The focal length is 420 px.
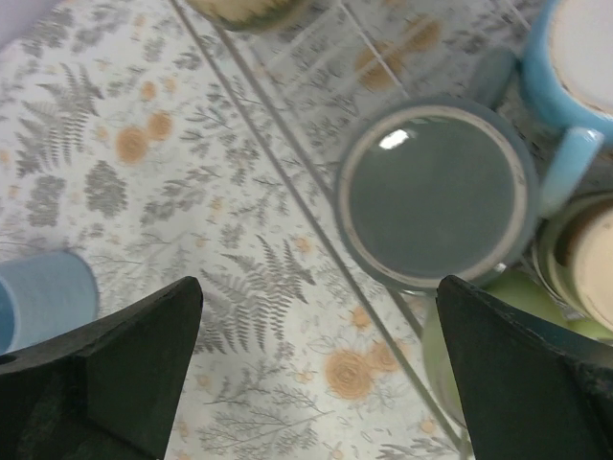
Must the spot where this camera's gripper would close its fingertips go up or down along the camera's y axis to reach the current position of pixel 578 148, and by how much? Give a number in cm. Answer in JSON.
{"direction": "up", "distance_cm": 5.8}

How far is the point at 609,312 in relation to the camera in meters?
0.178

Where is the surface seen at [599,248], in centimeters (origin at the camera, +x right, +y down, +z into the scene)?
(13.3, 0.8, 18.2)

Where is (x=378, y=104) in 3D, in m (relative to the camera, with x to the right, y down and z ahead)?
(0.060, -0.103, 0.339)

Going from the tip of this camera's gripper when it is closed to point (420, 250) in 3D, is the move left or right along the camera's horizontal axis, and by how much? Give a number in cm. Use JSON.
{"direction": "right", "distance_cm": 5.3}

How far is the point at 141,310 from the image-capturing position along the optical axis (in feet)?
0.354

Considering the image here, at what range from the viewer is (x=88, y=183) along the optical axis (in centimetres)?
45.8

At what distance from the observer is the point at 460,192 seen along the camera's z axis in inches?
7.83

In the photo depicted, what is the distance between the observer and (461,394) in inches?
4.83

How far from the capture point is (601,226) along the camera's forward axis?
182 millimetres

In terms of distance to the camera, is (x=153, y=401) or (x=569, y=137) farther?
(x=569, y=137)

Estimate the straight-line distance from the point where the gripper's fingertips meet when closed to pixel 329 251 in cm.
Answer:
21.5

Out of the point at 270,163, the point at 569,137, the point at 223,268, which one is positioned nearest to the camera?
the point at 569,137

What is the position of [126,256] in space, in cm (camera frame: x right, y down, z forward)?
(-19.0, 2.8, 44.5)

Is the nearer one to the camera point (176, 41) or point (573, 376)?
point (573, 376)

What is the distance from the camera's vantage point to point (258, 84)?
0.378 metres

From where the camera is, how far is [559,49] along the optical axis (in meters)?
0.178

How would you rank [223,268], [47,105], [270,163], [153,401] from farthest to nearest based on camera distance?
[47,105], [223,268], [270,163], [153,401]

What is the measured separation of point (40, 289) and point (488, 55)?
16.98 inches

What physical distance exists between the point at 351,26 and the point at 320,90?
0.057 meters

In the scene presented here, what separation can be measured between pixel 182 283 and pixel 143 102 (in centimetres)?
34.7

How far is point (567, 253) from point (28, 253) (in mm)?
549

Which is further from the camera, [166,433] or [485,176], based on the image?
[485,176]

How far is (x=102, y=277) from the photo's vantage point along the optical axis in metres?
0.460

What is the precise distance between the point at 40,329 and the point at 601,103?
47.4 cm

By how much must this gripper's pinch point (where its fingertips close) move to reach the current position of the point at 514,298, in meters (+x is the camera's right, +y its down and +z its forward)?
(0.096, 0.013, 0.045)

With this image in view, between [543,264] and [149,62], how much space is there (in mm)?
394
